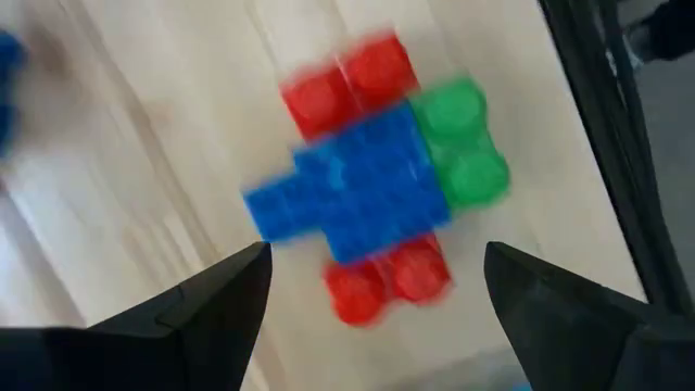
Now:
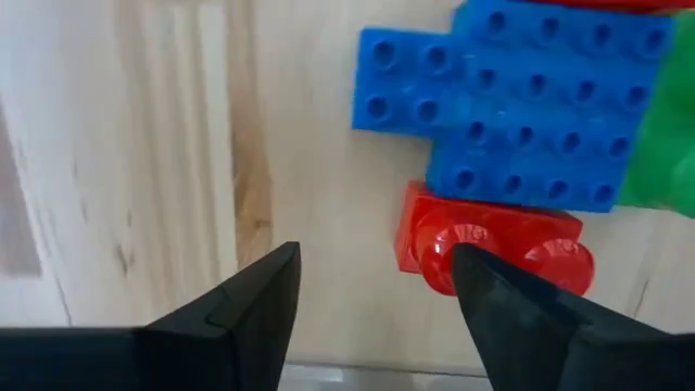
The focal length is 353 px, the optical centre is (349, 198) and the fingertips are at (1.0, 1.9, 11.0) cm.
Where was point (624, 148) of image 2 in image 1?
[427, 180]
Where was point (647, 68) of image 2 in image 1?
[406, 135]
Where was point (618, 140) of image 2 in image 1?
[421, 177]
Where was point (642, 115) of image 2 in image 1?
[423, 158]
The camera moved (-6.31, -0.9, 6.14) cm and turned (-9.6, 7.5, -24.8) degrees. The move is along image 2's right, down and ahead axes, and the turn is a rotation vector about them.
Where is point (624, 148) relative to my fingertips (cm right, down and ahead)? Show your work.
In image 1: (427, 180)
Lens distortion: small
Corrected for the turn = (427, 180) rotated by (9.6, -7.5, 24.8) degrees = (395, 147)
Shift in x = 395 − 624 = -229 px
Pixels from centre = 395 − 349 = 46 px
Depth = (focal length × move right − pixels from centre × move ahead) ÷ shift = (353 × (-6.31) − 46 × 6.14) ÷ (-229) = (-2227.43 − 282.44) ÷ (-229) = -2509.87 ÷ (-229) = 11.0 cm
Right of the camera = (x − centre x) × depth ÷ focal length = (624 − 349) × 11.0 ÷ 353 = 8.6 cm
Down from the camera = (y − centre y) × depth ÷ focal length = (148 − 198) × 11.0 ÷ 353 = -1.6 cm
Offset = (right, down, depth) − fingertips = (8.6, -1.6, 11.0) − (1.0, 1.9, 11.0) = (7.6, -3.5, 0.0) cm
Would closing now pinch that exact spot? no
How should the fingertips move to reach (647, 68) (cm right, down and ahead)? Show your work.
In image 1: (406, 135)
Lens distortion: small
Corrected for the turn = (406, 135) rotated by (9.6, -7.5, 24.8) degrees = (396, 96)
Shift in x = 396 − 647 = -251 px
Pixels from centre = 396 − 349 = 47 px
Depth = (focal length × move right − pixels from centre × move ahead) ÷ shift = (353 × (-6.31) − 47 × 6.14) ÷ (-251) = (-2227.43 − 288.58) ÷ (-251) = -2516.01 ÷ (-251) = 10.0 cm
Right of the camera ≈ 8.6 cm
Down from the camera ≈ -3.7 cm
Offset = (right, down, depth) − fingertips = (8.6, -3.7, 10.0) − (1.0, 1.9, 11.0) = (7.6, -5.6, -1.0) cm
Would closing now pinch that exact spot? no
